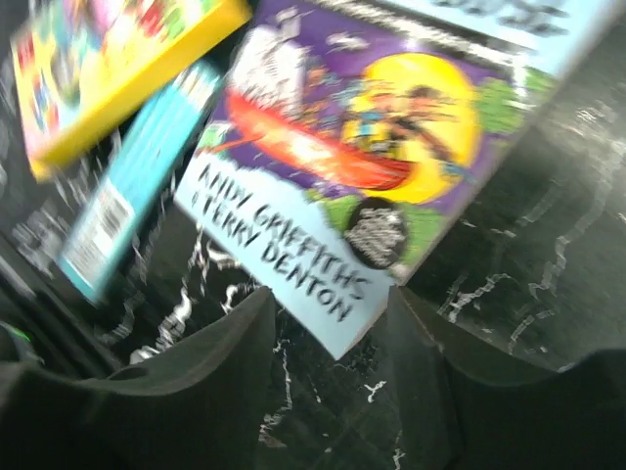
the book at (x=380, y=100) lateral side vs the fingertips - right
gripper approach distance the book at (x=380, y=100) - 0.080 m
